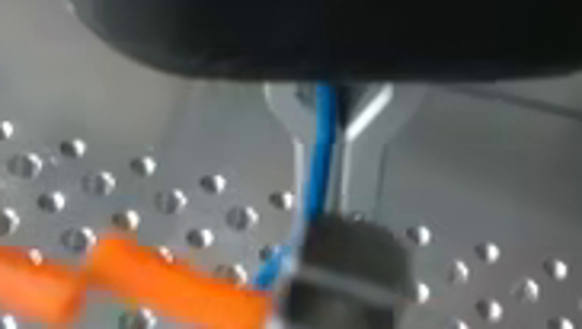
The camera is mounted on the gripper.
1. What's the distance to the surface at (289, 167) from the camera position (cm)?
approx. 28.0 cm
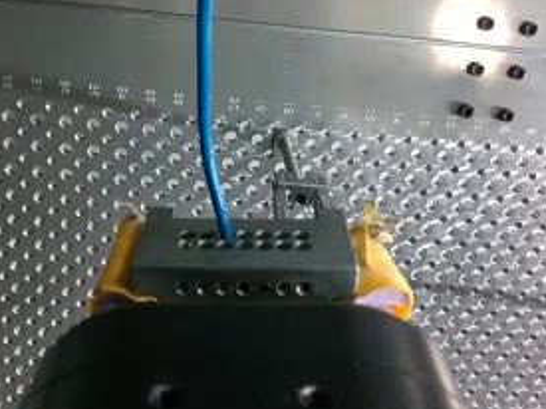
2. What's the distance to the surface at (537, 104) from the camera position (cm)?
approx. 44.3 cm
